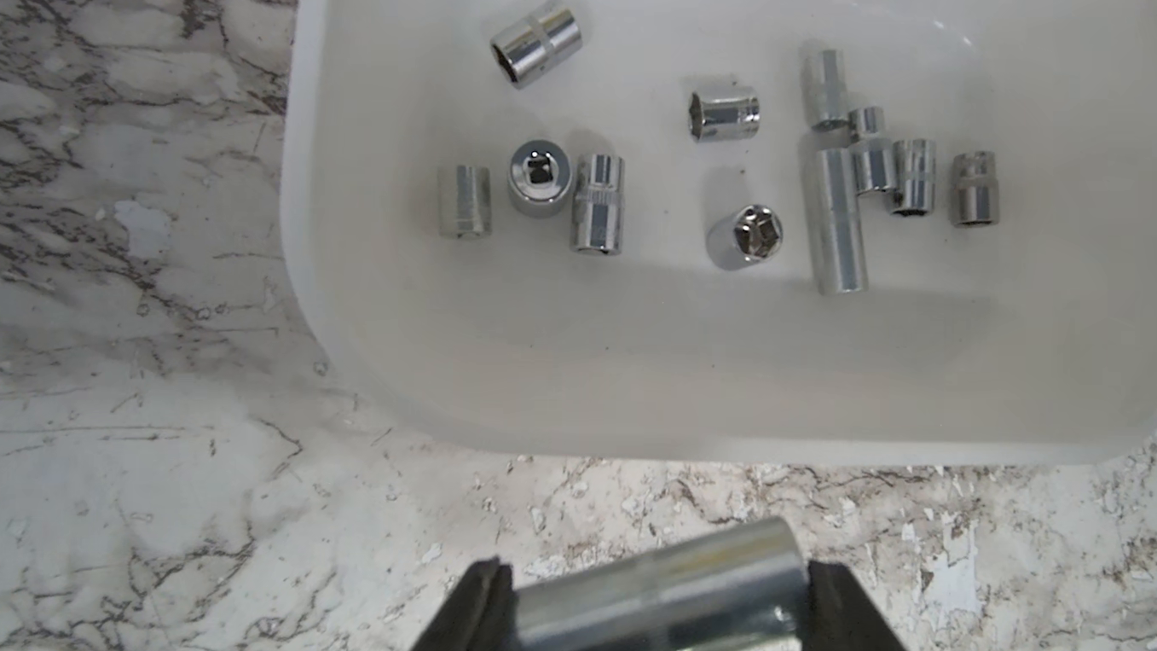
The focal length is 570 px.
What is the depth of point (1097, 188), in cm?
19.8
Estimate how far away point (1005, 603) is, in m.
0.222
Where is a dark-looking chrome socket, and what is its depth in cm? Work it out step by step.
Position in the image: (538, 40)
Endpoints: (501, 67), (575, 18)
Apparent size = √((575 − 501)² + (67 − 18)²) = 89 px
Physical size ≈ 2.9 cm
Distance = focal length × physical size ÷ apparent size = 570 × 2.9 ÷ 89 = 18.6 cm
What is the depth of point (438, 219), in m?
0.183
